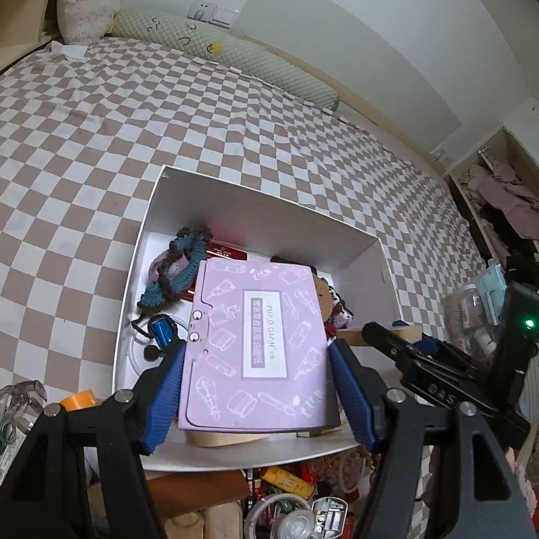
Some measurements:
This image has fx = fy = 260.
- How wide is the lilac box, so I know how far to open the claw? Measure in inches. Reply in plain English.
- The width across the lilac box works out to 2.5 inches.
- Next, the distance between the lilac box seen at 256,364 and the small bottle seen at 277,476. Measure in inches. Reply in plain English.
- The direct distance between the lilac box seen at 256,364 and the small bottle seen at 277,476 works out to 8.9 inches.
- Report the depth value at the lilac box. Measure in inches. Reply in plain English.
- The camera sees the lilac box at a depth of 4.2 inches.
